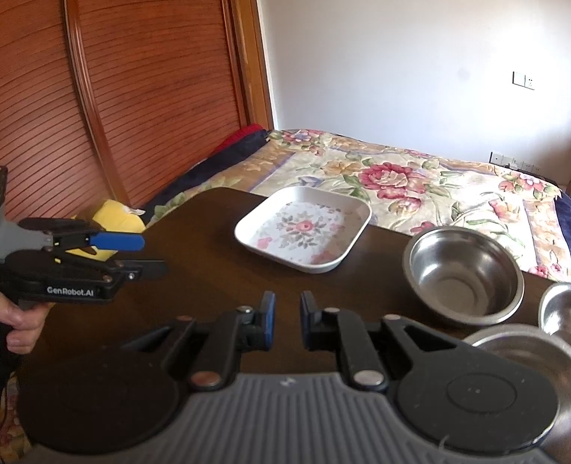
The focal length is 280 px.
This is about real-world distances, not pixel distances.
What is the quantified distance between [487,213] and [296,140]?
878 mm

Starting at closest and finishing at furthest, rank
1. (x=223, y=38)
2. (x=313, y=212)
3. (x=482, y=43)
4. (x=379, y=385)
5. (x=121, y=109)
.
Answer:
(x=379, y=385) → (x=313, y=212) → (x=121, y=109) → (x=223, y=38) → (x=482, y=43)

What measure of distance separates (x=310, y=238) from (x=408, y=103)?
173.7 centimetres

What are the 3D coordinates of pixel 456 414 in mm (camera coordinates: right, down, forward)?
(34, 36, 38)

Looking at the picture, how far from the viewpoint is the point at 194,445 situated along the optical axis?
0.036 metres

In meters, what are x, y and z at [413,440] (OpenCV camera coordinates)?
(0.023, 0.038, 0.035)

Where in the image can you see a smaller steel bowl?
[565,305]

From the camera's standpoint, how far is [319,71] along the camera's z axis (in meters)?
1.794

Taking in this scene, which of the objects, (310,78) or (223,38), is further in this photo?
(310,78)

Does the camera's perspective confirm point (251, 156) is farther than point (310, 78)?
No

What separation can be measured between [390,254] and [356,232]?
53mm

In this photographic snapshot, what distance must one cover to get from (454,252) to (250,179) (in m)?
0.805

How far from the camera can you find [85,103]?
1.963ft

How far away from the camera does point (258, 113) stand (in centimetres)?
205.6

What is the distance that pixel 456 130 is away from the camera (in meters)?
1.519

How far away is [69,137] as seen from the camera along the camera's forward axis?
614 millimetres

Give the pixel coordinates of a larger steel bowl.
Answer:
(527, 348)

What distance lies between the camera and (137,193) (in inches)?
34.18

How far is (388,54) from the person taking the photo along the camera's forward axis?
4.817 ft

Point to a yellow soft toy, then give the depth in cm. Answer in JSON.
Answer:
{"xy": [112, 222], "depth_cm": 59.4}
